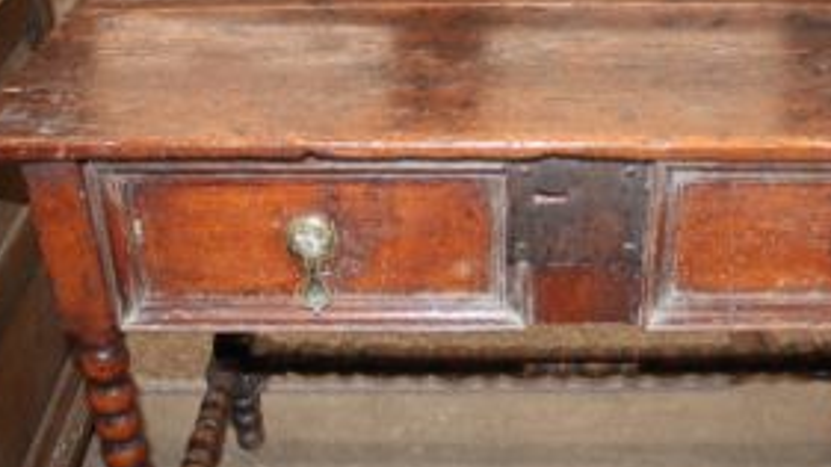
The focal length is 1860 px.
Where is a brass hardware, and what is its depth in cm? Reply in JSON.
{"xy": [311, 255], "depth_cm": 140.8}
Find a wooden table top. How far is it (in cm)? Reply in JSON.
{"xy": [581, 51], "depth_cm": 148.3}
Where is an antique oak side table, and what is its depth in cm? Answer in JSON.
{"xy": [572, 205], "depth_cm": 142.0}
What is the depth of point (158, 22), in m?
1.52
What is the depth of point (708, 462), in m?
2.12
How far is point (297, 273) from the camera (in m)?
1.44
